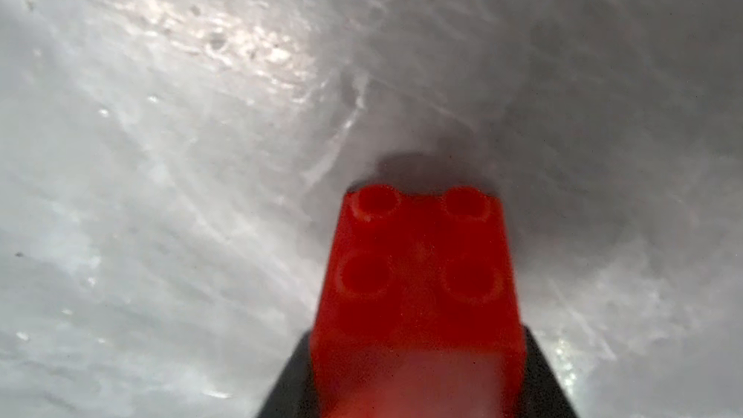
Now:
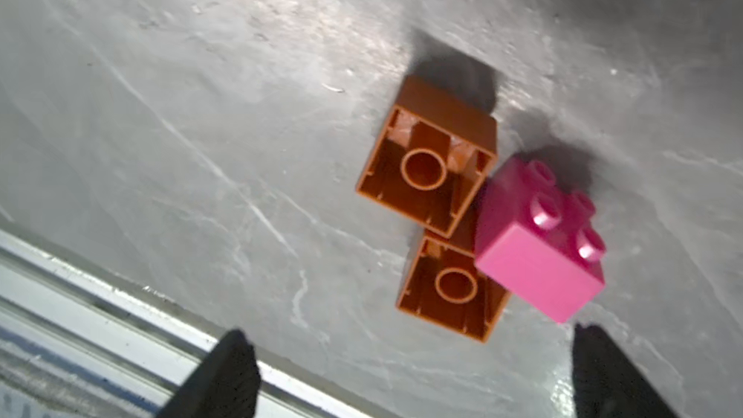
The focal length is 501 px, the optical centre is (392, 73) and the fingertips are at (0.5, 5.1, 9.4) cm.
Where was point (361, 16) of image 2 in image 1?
[235, 327]
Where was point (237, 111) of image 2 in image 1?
out of view
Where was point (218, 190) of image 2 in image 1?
out of view
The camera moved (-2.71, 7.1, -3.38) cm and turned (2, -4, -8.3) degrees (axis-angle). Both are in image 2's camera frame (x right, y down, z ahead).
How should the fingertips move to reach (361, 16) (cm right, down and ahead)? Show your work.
In image 1: (235, 327)
Lens distortion: small
With the camera's turn undone = (235, 327) rotated by (-2, 4, 8.3) degrees = (234, 321)
Disparity in y = 321 - 16 = 305 px
Pixels from centre = 321 - 73 = 248 px
Depth = (focal length × move down - pixels from centre × move ahead) / disparity = (501 × 7.1 - 248 × (-3.38)) / 305 = (3557.1 - (-838.24)) / 305 = 4395.34 / 305 = 14.4 cm
Right of the camera = (x - centre x) × depth / focal length = (361 - 392) × 14.4 / 501 = -0.9 cm
Down from the camera = (y - centre y) × depth / focal length = (16 - 73) × 14.4 / 501 = -1.6 cm
Offset = (right, down, depth) - fingertips = (-0.9, -1.6, 14.4) - (0.5, 5.1, 9.4) = (-1.4, -6.7, 5.0) cm
Between the fingers? no
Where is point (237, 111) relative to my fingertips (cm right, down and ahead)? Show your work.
In image 1: out of view, so can't triangulate
Estimated depth ≈ 17.3 cm
Right of the camera = (x - centre x) × depth / focal length = (237 - 392) × 17.3 / 501 = -5.4 cm
Down from the camera = (y - centre y) × depth / focal length = (111 - 73) × 17.3 / 501 = 1.3 cm
Offset = (right, down, depth) - fingertips = (-5.4, 1.3, 17.3) - (0.5, 5.1, 9.4) = (-5.9, -3.8, 7.9) cm
Between the fingers? no
